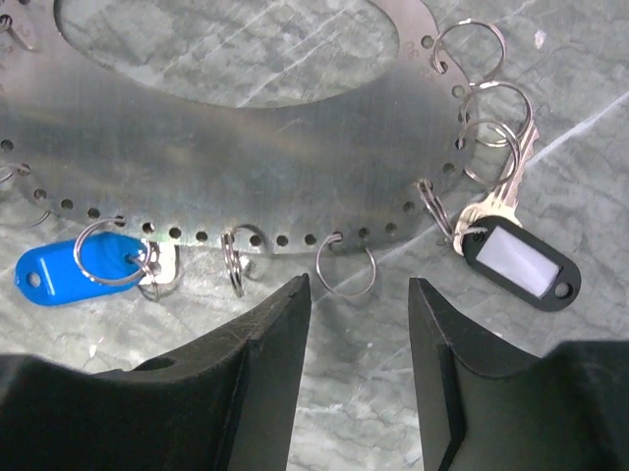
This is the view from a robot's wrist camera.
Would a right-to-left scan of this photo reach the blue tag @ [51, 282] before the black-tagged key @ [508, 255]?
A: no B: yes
A
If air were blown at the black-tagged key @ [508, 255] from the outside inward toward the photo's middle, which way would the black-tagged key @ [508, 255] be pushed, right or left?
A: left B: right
A
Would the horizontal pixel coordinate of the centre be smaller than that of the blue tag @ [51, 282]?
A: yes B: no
B
